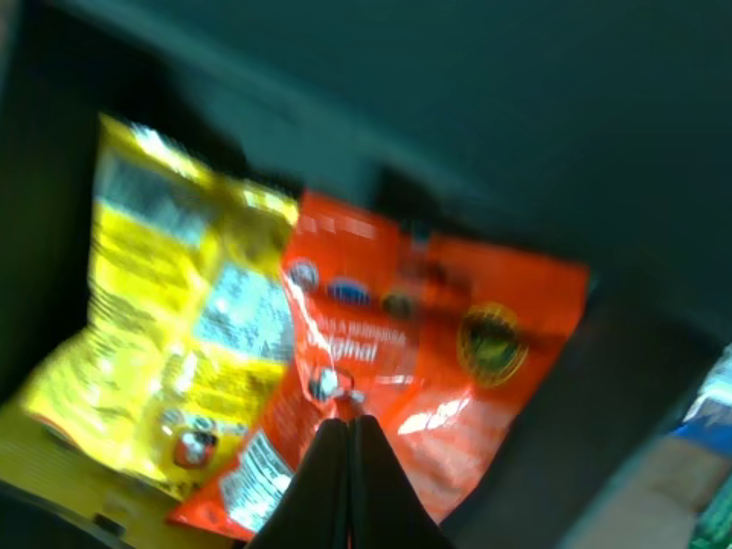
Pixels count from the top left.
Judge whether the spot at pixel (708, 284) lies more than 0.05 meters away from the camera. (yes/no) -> Yes
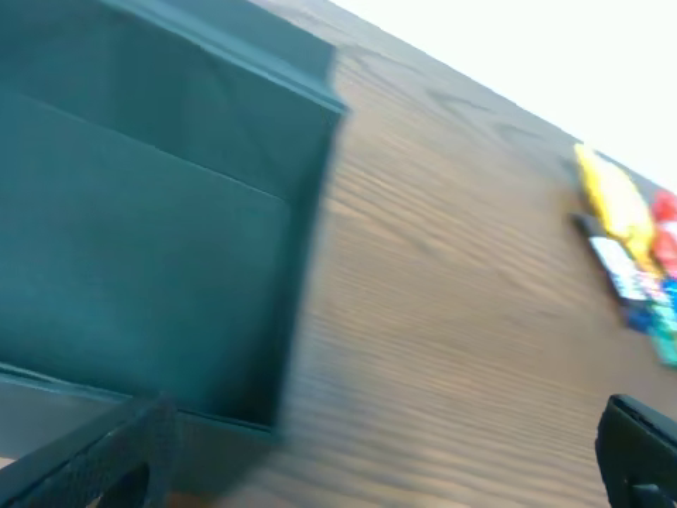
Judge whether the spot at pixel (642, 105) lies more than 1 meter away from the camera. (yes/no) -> No
